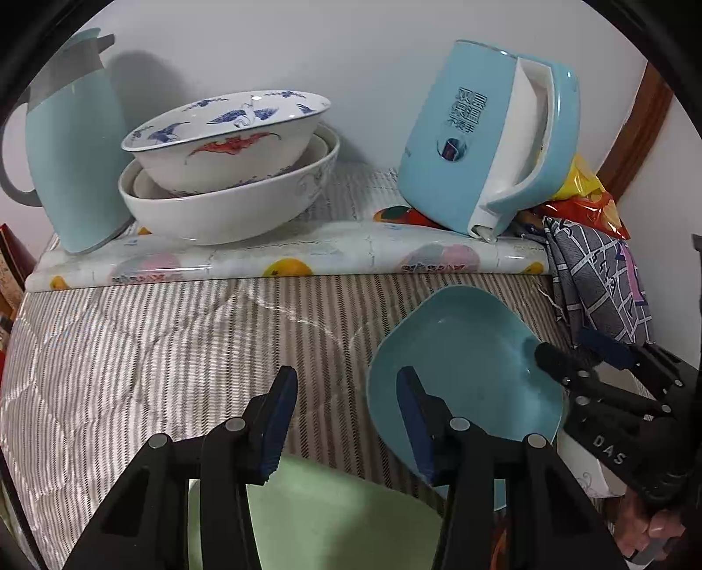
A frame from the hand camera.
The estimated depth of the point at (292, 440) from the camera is 14.3 cm.
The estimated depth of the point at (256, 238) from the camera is 20.1 cm.
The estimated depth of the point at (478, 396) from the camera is 16.6 cm.
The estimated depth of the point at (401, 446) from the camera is 12.7 cm.
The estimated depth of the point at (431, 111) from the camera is 19.6 cm.
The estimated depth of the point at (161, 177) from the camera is 13.8 cm.
